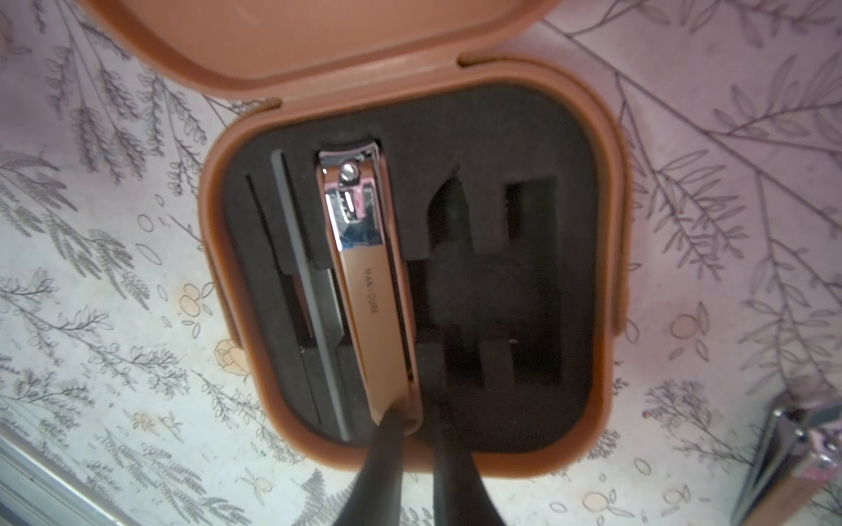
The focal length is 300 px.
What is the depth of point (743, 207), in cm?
7.8
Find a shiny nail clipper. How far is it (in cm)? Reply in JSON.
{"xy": [352, 174], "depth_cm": 7.4}
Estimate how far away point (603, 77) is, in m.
0.074
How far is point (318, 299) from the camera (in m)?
0.090
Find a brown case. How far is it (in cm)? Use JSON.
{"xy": [346, 57], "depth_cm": 6.6}
